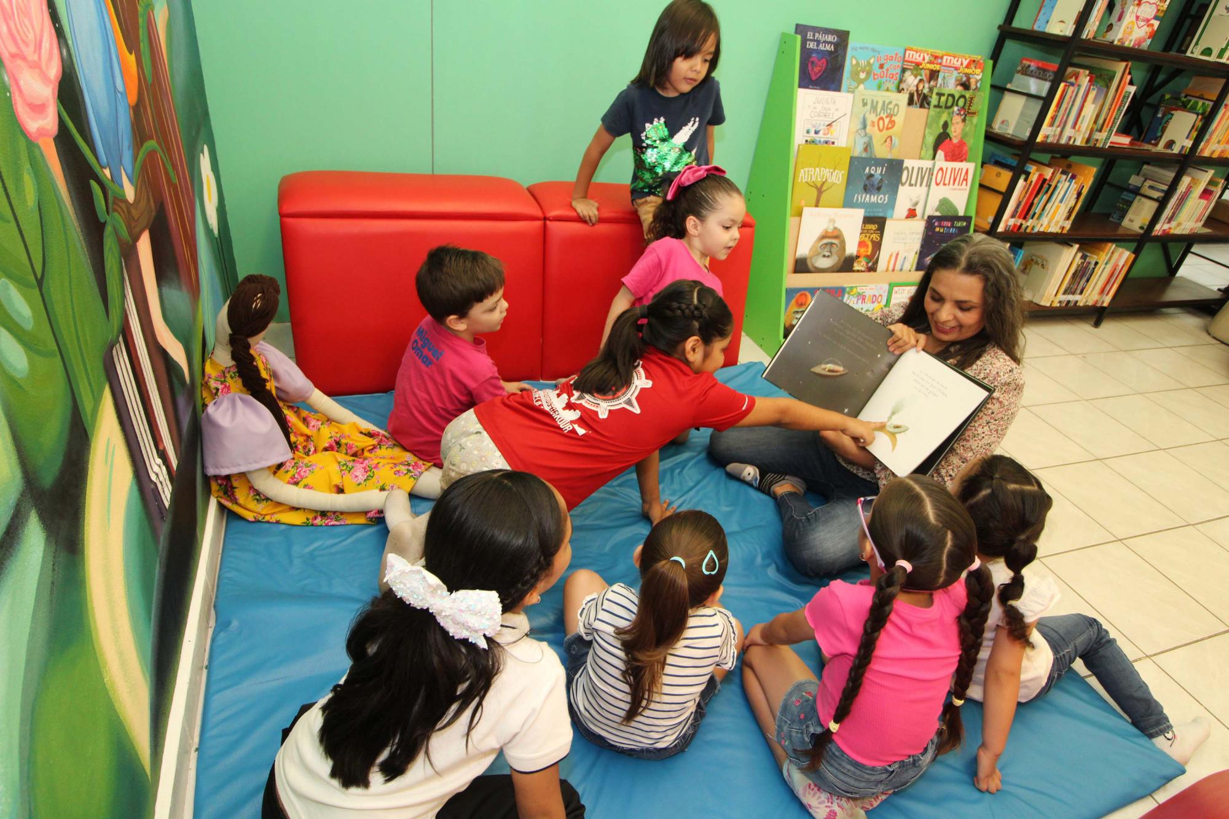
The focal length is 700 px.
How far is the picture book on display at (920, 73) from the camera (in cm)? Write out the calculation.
Edges: (924, 49), (914, 107)
Physical span ≈ 26.4 cm
Span in pixels = √((924 − 914)² + (107 − 49)²) = 59 px
Depth = focal length × physical span ÷ span in pixels = 700 × 26.4 ÷ 59 = 313.2 cm
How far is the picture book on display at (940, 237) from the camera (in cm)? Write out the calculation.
Edges: (915, 270), (972, 218)
Physical span ≈ 37.9 cm
Span in pixels = √((972 − 915)² + (270 − 218)²) = 77 px
Depth = focal length × physical span ÷ span in pixels = 700 × 37.9 ÷ 77 = 344.5 cm
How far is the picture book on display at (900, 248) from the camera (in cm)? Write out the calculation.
Edges: (906, 218), (895, 271)
Physical span ≈ 26.0 cm
Span in pixels = √((906 − 895)² + (271 − 218)²) = 54 px
Depth = focal length × physical span ÷ span in pixels = 700 × 26.0 ÷ 54 = 337.0 cm
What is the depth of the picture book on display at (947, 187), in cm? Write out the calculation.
Edges: (949, 162), (949, 215)
Physical span ≈ 25.8 cm
Span in pixels = 215 − 162 = 53 px
Depth = focal length × physical span ÷ span in pixels = 700 × 25.8 ÷ 53 = 340.8 cm
